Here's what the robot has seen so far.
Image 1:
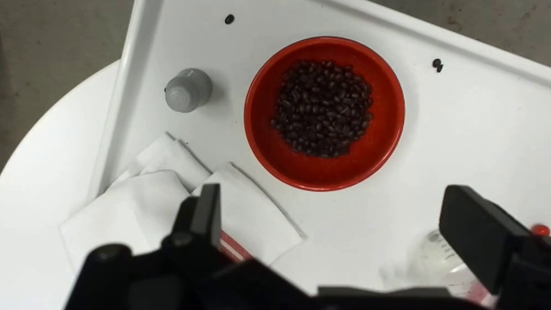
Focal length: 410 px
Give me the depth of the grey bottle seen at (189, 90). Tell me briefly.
I'd say 15.9 inches.
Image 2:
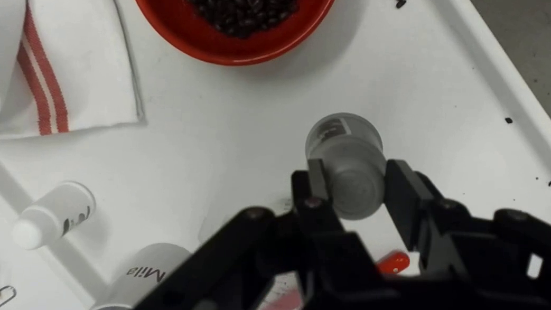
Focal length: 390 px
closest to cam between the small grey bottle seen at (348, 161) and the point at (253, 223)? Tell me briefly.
The point at (253, 223) is nearer the lens.
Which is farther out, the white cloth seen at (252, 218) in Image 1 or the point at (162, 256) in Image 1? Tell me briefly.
The white cloth seen at (252, 218) in Image 1 is deeper.
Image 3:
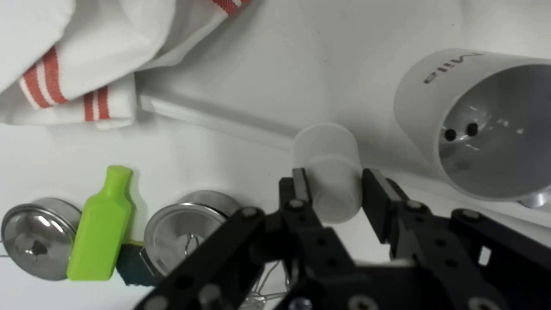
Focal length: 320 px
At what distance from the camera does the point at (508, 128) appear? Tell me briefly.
8.8 inches, roughly.
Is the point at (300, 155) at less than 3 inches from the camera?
no
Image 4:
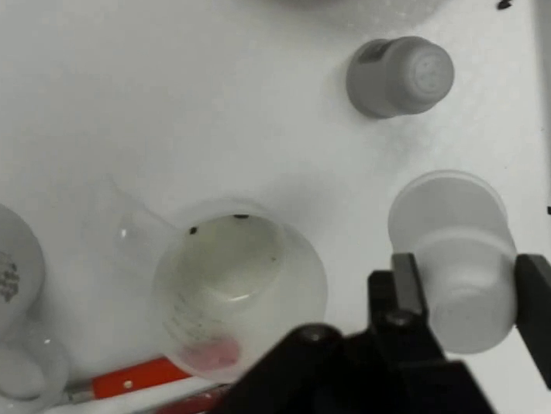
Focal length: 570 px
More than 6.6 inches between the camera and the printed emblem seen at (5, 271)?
yes
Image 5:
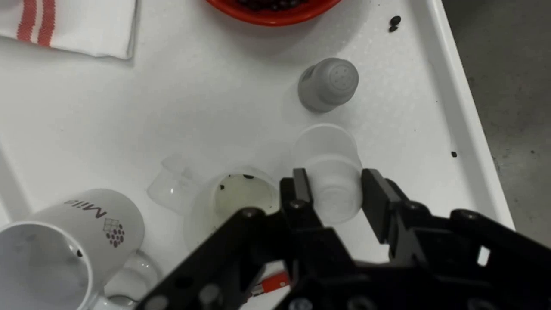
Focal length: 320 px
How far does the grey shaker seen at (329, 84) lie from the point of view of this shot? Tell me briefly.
It's 9.4 inches away.
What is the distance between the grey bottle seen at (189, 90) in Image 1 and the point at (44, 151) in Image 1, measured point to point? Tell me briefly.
About 9.9 inches apart.
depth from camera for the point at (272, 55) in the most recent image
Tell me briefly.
Maybe 12.0 inches.
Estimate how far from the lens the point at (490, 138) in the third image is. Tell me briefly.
9.3 inches.
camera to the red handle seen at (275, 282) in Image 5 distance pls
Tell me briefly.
I'd estimate 12.6 inches.
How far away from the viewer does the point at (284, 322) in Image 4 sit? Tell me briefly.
About 14.2 inches.
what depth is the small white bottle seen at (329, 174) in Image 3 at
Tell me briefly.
Approximately 6.5 inches.
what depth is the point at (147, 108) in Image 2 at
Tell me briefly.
Close to 14.3 inches.
